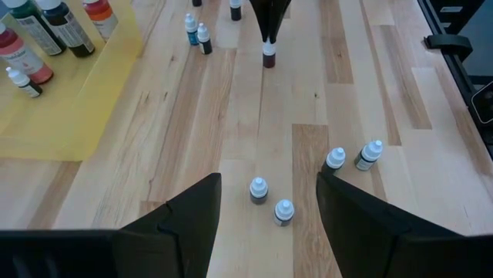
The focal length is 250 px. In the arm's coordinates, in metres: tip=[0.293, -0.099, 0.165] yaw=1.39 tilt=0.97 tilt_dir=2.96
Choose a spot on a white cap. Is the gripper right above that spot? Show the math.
White cap: at (285, 208)
Spot straight below the gripper: (258, 259)
Error right in the picture ≈ 0.024 m
Error up in the picture ≈ 0.035 m
Picture right, in the arm's axes = (cos(yaw), sin(yaw)) = (cos(1.39), sin(1.39)) = (0.180, 0.984)
Picture up, in the arm's axes = (-sin(yaw), cos(yaw)) = (-0.984, 0.180)
Move = error right * picture right + error up * picture up = 0.024 * (0.180, 0.984) + 0.035 * (-0.984, 0.180) = (-0.030, 0.030) m
New position = tip + move = (0.293, -0.099) + (-0.030, 0.030) = (0.263, -0.069) m
Distance to move = sqrt((-0.030)^2 + 0.030^2) = 0.042 m
Lined up (within 0.02 m)? 0.042 >= 0.02, so no
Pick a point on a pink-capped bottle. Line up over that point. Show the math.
Pink-capped bottle: at (18, 54)
Spot straight below the gripper: (258, 259)
Error right in the picture ≈ -0.327 m
Error up in the picture ≈ 0.246 m
Picture right, in the arm's axes = (cos(yaw), sin(yaw)) = (cos(1.39), sin(1.39)) = (0.180, 0.984)
Picture up, in the arm's axes = (-sin(yaw), cos(yaw)) = (-0.984, 0.180)
Move = error right * picture right + error up * picture up = -0.327 * (0.180, 0.984) + 0.246 * (-0.984, 0.180) = (-0.301, -0.277) m
New position = tip + move = (0.293, -0.099) + (-0.301, -0.277) = (-0.008, -0.376) m
Distance to move = sqrt((-0.301)^2 + (-0.277)^2) = 0.409 m
Already lined up (within 0.02 m)? 0.409 >= 0.02, so no
